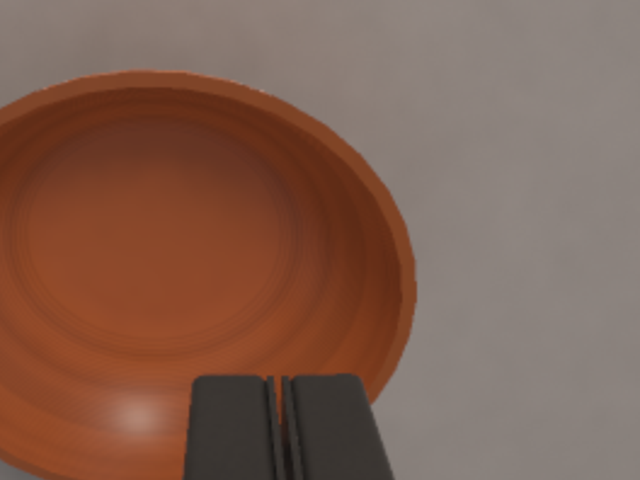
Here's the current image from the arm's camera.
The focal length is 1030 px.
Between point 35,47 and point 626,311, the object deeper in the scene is point 626,311.
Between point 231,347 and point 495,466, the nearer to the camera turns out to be point 231,347.
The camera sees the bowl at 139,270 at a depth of 23.4 centimetres.
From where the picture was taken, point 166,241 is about 23.0 centimetres away.
